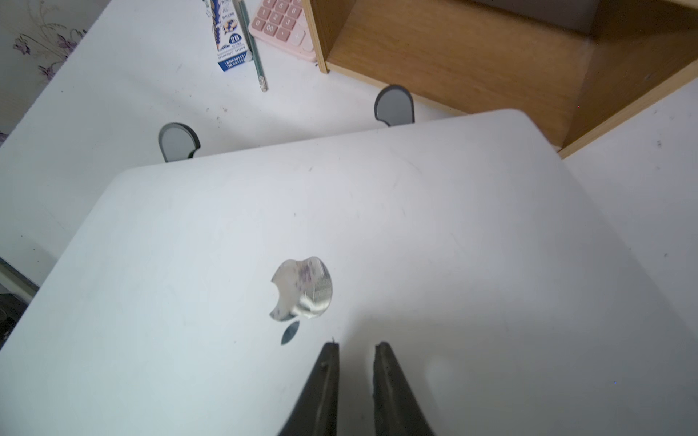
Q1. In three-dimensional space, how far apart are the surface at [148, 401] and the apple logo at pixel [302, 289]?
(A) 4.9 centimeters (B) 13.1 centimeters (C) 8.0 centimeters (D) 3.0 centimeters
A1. (C)

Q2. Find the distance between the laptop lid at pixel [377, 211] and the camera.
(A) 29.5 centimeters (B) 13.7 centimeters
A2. (B)

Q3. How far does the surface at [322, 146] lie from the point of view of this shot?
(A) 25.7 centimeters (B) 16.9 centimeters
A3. (B)

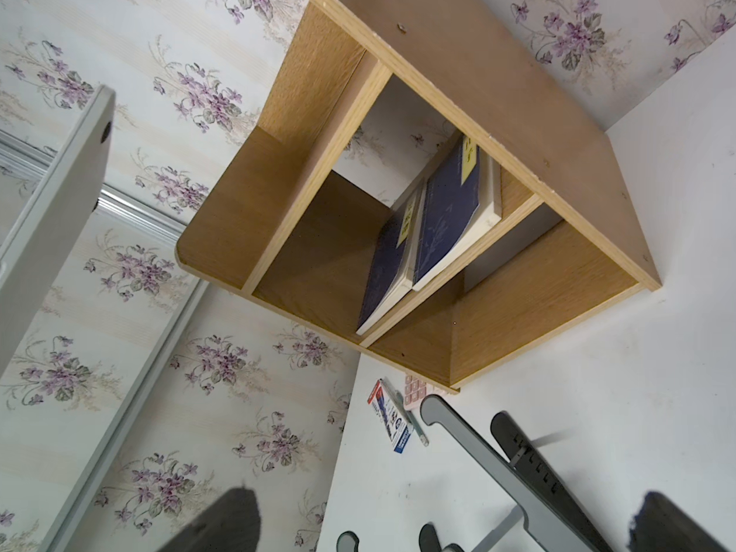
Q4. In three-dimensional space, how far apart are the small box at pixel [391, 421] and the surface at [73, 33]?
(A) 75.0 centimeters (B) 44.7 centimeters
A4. (A)

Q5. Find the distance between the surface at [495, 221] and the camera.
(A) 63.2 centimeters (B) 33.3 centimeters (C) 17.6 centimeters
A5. (B)

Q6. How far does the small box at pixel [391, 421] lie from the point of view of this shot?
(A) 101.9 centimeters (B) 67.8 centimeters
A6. (B)

